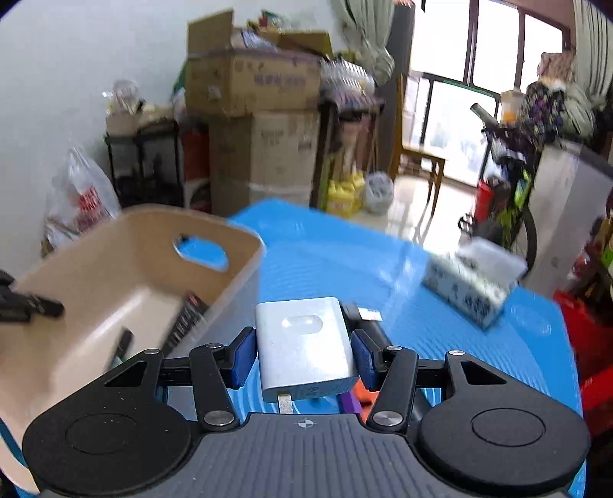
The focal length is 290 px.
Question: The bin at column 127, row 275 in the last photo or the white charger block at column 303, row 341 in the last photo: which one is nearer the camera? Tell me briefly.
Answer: The white charger block is in front.

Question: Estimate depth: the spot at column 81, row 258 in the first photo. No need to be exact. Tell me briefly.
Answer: Around 0.25 meters.

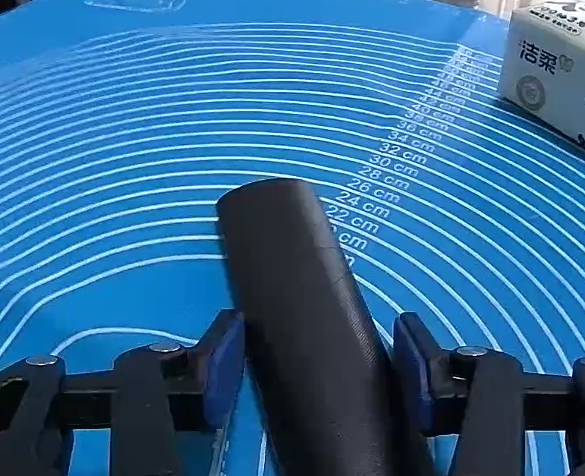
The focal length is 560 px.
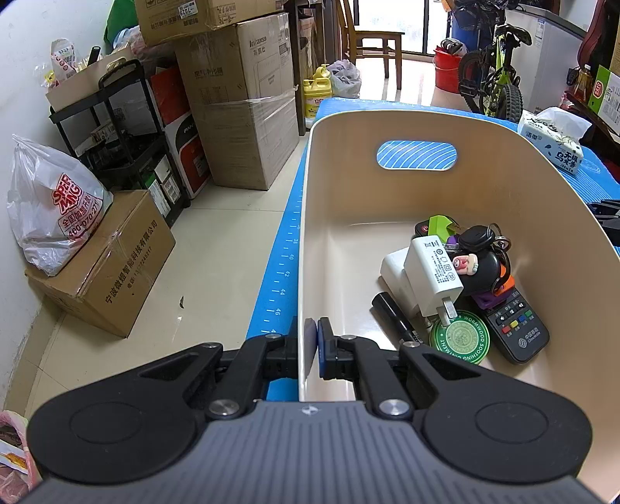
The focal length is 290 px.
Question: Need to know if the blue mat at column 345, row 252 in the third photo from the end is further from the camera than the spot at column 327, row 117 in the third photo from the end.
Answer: No.

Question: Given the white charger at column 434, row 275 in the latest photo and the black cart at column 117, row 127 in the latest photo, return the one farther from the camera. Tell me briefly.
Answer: The black cart, I'd say.

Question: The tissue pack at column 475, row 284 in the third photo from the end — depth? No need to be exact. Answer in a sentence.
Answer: The tissue pack at column 475, row 284 in the third photo from the end sits about 0.36 meters away.

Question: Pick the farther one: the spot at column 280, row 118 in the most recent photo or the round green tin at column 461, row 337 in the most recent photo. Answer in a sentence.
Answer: The spot at column 280, row 118 in the most recent photo is more distant.

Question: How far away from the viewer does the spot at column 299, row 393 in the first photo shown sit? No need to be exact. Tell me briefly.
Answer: Estimated at 0.11 meters.

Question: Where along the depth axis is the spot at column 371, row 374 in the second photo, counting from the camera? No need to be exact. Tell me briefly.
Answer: That's 0.13 meters.

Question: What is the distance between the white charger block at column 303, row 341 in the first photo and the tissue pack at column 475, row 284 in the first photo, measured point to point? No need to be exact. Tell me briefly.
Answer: Just about 0.34 meters.

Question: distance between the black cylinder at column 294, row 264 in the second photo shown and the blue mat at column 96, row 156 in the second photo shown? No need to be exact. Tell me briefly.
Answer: They're about 0.14 meters apart.

